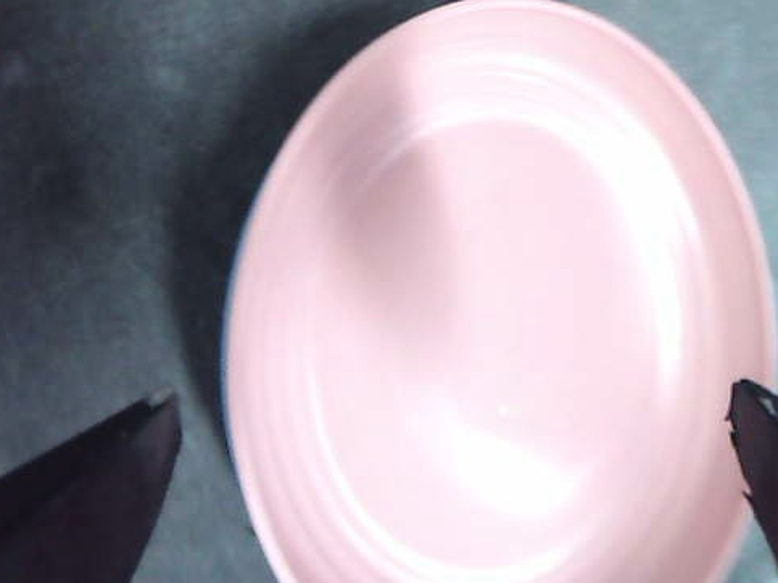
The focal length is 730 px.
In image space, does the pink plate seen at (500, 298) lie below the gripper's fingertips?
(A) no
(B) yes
(A) no
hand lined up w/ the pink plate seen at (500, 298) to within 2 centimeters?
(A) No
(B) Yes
(A) No
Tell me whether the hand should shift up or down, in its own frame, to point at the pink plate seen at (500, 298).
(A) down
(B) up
(A) down
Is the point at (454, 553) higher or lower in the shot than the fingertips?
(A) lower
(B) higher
(A) lower
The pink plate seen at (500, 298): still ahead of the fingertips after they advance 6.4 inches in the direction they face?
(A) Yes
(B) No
(B) No
